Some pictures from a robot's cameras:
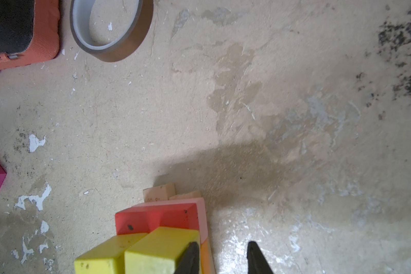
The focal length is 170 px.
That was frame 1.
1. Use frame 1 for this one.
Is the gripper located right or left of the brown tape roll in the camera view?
Right.
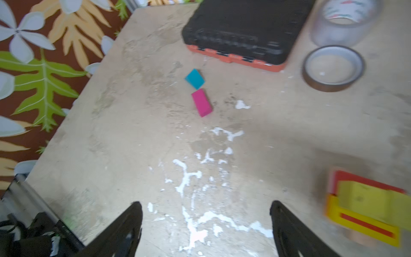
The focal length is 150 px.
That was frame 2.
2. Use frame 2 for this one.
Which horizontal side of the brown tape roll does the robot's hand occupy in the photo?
Left.
